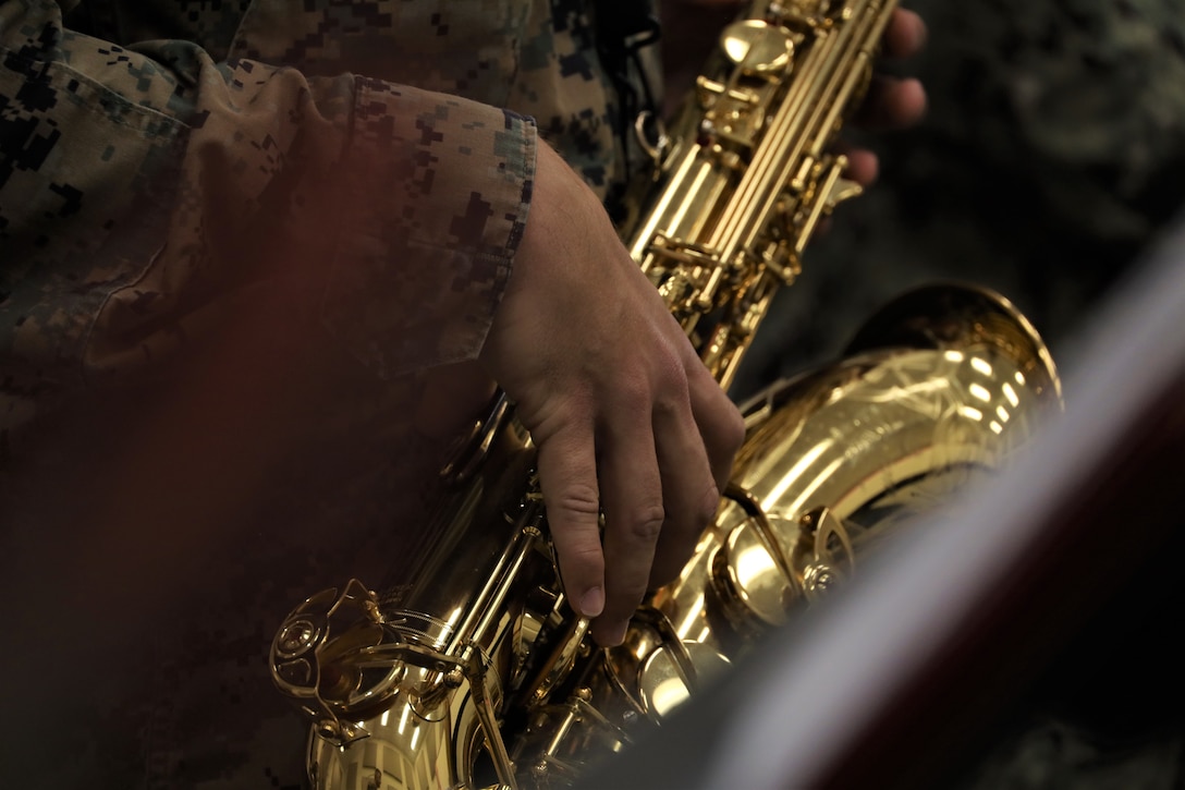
**Find the distance between the rolled sleeve cuff and the camera. In mm, please.**
About 631 mm from the camera.

